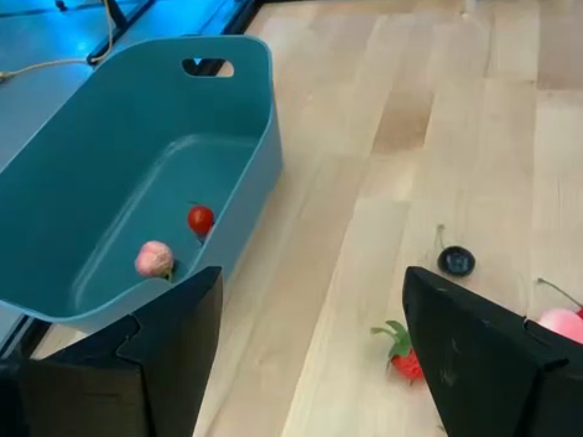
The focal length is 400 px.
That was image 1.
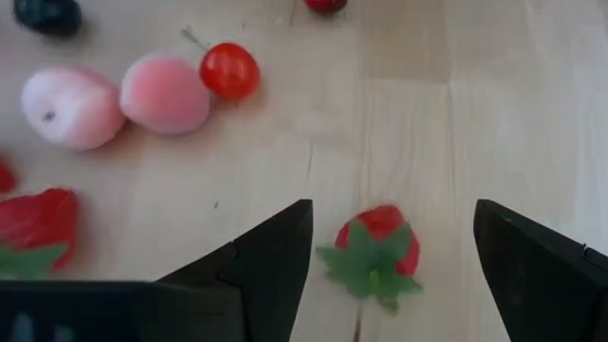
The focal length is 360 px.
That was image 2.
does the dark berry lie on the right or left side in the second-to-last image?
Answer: right
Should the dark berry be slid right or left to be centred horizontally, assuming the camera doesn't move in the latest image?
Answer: right
